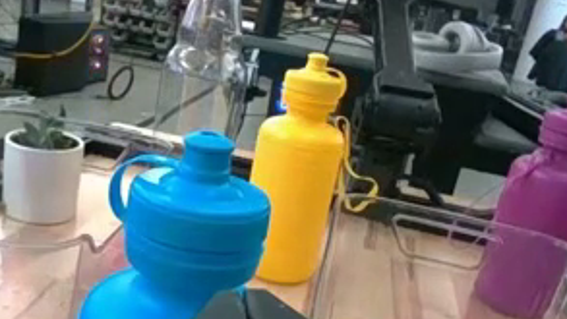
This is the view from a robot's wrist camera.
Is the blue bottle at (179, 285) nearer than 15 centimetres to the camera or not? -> no
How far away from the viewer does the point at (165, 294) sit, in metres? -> 0.188 metres
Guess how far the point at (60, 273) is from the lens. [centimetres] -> 31.2 centimetres
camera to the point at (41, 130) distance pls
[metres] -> 0.570 metres
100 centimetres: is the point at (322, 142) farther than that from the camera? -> no
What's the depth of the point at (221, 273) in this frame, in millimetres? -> 188 millimetres
